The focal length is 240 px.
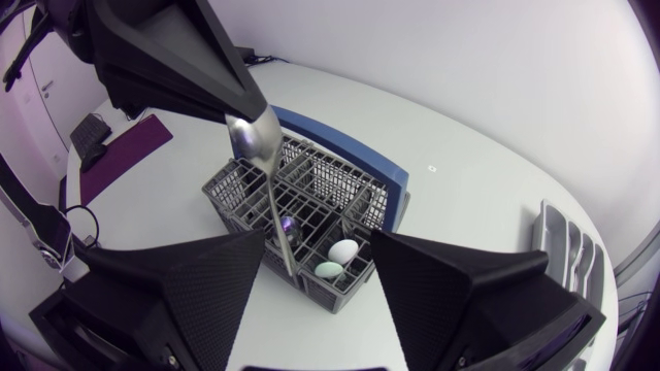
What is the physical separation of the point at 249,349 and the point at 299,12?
96.9cm

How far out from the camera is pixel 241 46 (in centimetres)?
103.9

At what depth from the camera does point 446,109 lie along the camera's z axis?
2.063 feet

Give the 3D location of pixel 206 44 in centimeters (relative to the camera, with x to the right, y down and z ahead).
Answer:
(-4.1, -4.6, 6.8)

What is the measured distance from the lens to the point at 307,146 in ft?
1.068

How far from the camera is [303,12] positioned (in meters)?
0.717

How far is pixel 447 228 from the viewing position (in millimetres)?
365

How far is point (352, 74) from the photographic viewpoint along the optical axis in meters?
0.776

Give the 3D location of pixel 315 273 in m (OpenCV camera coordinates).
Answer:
(-0.005, 0.087, 0.191)

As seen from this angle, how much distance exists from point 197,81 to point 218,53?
0.017m

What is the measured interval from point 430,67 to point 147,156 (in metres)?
0.830

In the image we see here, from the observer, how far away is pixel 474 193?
41.8 centimetres

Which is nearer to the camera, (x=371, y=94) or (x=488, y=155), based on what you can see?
(x=488, y=155)

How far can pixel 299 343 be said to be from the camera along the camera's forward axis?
0.805ft

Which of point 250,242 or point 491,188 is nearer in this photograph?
point 250,242

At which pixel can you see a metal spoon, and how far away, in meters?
(254,136), 0.089 meters

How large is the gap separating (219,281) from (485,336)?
0.079 m

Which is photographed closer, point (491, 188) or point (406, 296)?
point (406, 296)
